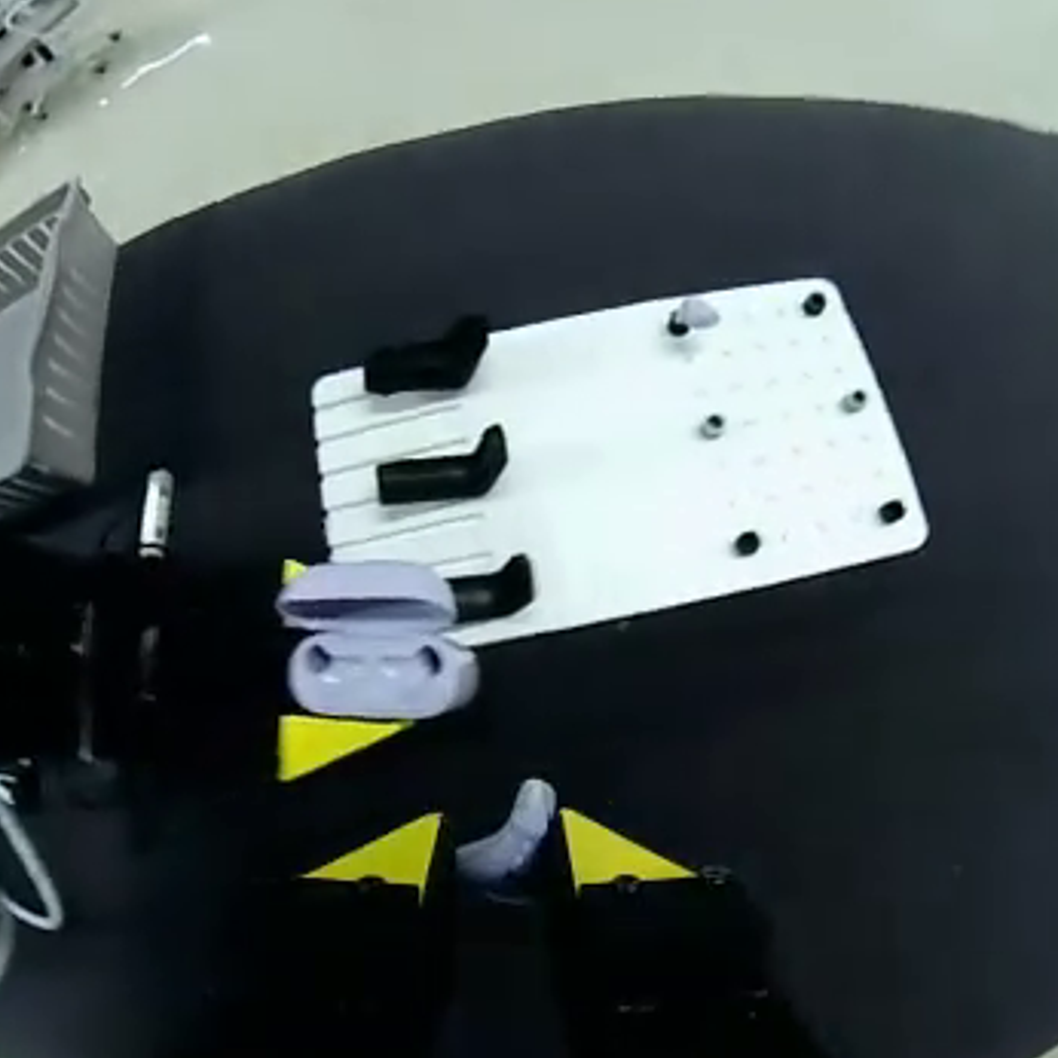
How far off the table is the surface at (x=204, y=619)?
5.1 inches.
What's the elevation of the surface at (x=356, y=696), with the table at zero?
5.3 inches.
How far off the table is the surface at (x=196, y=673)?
5.1 inches.
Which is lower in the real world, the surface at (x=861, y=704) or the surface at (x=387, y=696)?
The surface at (x=861, y=704).
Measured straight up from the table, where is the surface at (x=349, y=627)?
5.4 inches.
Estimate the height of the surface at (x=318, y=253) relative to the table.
0.0 inches.
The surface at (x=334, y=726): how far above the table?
5.1 inches.
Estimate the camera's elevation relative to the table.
11.9 inches.
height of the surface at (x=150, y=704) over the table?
5.2 inches.
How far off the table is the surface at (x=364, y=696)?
5.3 inches.
